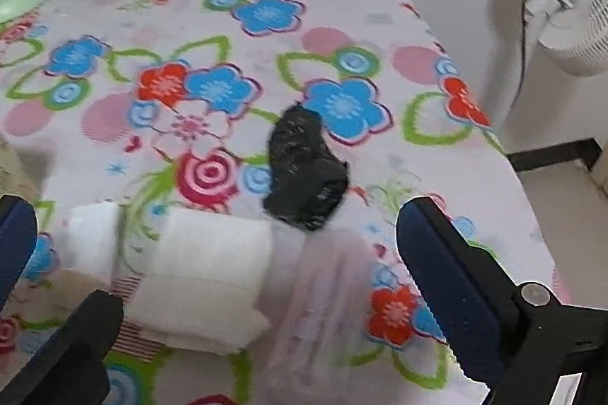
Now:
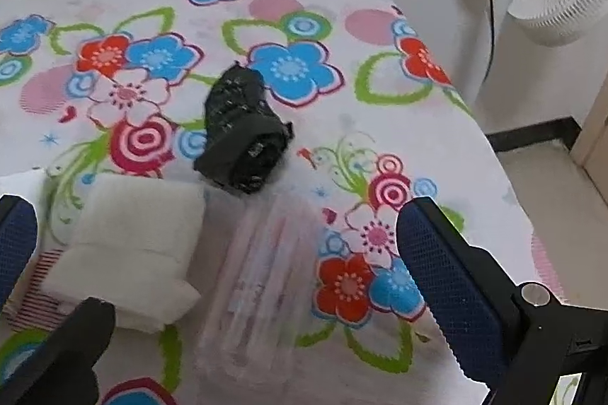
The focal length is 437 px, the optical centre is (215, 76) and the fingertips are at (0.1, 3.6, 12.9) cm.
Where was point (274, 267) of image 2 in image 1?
[335, 298]
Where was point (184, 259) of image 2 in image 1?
[254, 290]
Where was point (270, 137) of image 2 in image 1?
[335, 183]
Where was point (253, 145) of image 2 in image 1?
[320, 189]
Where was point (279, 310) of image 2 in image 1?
[339, 335]
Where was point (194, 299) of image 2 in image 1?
[264, 326]
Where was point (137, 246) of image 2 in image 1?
[210, 277]
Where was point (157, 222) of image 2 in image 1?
[228, 255]
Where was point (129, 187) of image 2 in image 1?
[200, 221]
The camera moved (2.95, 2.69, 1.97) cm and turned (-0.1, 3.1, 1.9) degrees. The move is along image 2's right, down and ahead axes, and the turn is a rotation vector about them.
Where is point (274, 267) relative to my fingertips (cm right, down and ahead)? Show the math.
In image 1: (335, 298)
Lens distortion: too large to triangulate
Depth ~ 20.7 cm
Right of the camera ~ 3.0 cm
Down from the camera ~ 9.8 cm
Offset = (right, down, depth) - fingertips = (3.0, 9.8, 20.7) - (0.1, 3.6, 12.9) = (2.9, 6.2, 7.8) cm
Would the fingertips close on that exact spot? no
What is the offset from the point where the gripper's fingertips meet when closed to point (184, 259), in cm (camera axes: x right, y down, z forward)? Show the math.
In image 1: (254, 290)
Lens distortion: too large to triangulate
Depth ~ 19.7 cm
Right of the camera ~ -1.5 cm
Down from the camera ~ 8.8 cm
Offset = (right, down, depth) - fingertips = (-1.5, 8.8, 19.7) - (0.1, 3.6, 12.9) = (-1.6, 5.2, 6.8) cm
Would the fingertips close on that exact spot? no
